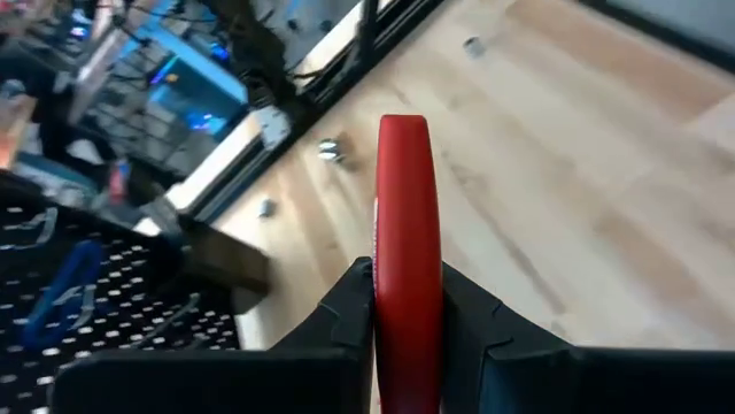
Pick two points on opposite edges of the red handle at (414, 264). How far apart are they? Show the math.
Physical span ≈ 1.5 cm
Edges: (372, 264), (441, 264)
Span in the image = 441 - 372 = 69 px
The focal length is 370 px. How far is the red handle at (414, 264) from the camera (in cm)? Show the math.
Depth = focal length * physical span / span in the image = 370 * 1.5 / 69 = 8.0 cm
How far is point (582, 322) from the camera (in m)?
0.312
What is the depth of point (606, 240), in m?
0.324
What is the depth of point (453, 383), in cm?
7.6
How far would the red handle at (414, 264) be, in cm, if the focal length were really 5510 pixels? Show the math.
Depth = focal length * physical span / span in the image = 5510 * 1.5 / 69 = 119.8 cm
